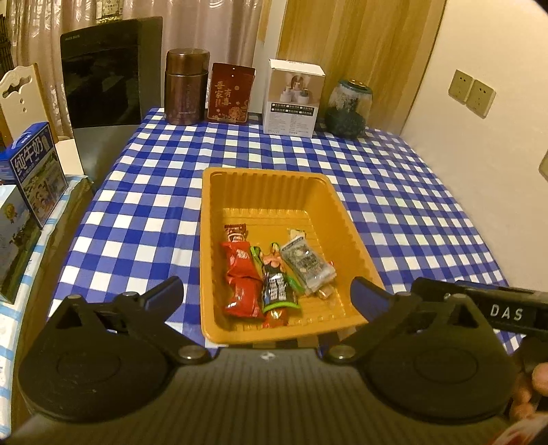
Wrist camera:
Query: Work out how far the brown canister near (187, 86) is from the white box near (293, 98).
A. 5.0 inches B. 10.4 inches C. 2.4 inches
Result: B
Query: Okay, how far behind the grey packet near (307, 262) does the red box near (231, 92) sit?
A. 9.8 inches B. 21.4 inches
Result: A
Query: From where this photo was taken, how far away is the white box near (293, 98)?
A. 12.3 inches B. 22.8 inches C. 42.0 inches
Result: B
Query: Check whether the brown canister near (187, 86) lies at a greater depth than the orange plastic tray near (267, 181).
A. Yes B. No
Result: A
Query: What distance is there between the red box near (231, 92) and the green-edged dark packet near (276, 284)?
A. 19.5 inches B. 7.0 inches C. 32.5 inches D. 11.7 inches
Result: A
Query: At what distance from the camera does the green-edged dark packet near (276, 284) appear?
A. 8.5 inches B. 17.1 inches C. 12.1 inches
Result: C
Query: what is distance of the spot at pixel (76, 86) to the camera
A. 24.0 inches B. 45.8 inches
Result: A
